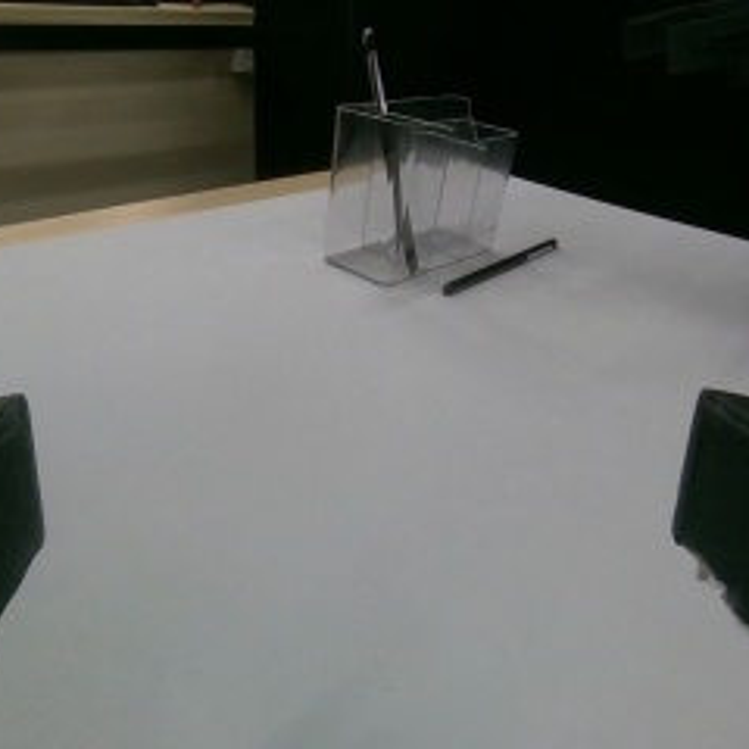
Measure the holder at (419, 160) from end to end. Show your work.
True size ≈ 12.5 cm
Endpoints: (422, 98), (422, 273)
Size in the image = 273 - 98 = 175 px
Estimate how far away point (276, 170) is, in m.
1.498
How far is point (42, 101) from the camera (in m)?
1.498
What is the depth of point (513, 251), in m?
0.511
